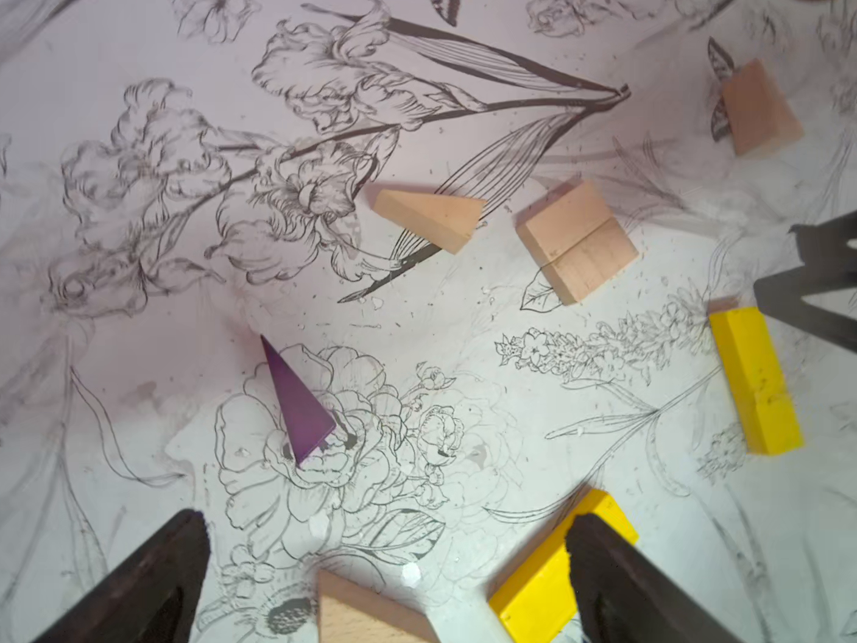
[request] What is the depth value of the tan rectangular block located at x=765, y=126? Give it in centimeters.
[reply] The tan rectangular block located at x=765, y=126 sits about 30.6 centimeters away.
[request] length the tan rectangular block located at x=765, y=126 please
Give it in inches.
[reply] 2.5 inches.
